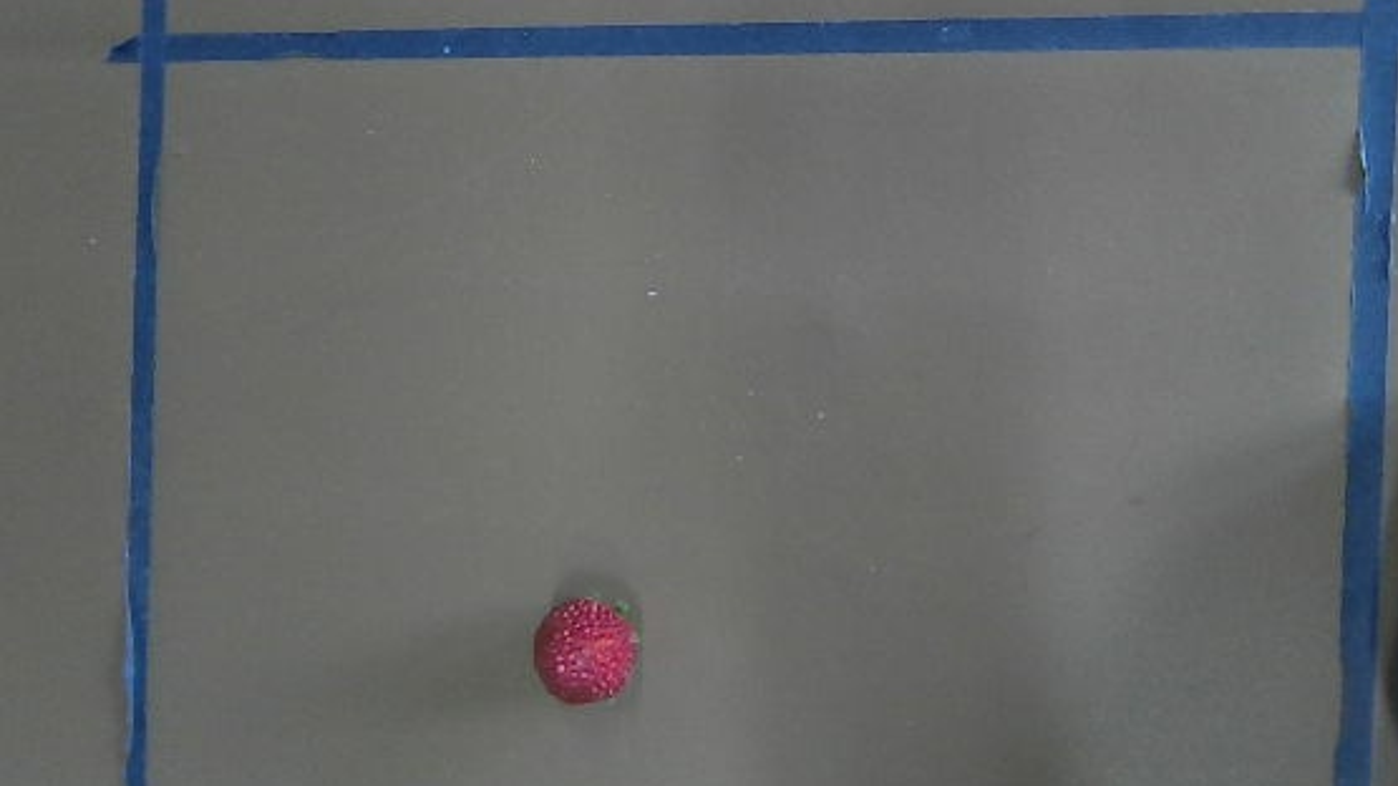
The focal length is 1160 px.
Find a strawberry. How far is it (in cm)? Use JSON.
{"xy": [585, 643], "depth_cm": 35.7}
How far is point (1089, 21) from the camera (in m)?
0.347
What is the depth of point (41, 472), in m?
0.420
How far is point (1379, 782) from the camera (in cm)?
33.2
